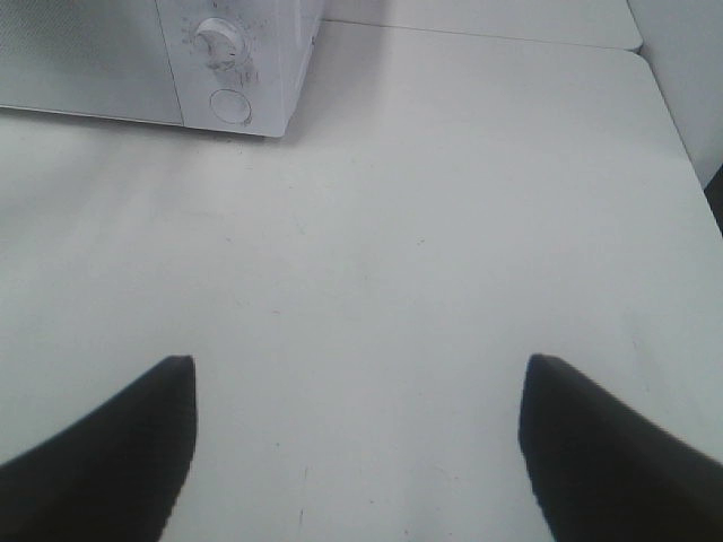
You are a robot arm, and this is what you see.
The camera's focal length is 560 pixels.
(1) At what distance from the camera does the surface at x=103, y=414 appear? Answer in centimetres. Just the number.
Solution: 9.1
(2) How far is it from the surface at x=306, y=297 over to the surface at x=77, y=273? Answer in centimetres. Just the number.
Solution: 17.3
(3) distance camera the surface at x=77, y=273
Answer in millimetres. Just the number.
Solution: 429
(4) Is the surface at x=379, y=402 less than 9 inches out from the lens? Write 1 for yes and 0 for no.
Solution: 0
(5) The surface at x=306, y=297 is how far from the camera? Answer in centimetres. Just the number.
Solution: 42.5
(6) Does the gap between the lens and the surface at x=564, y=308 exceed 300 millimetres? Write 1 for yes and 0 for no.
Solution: 1
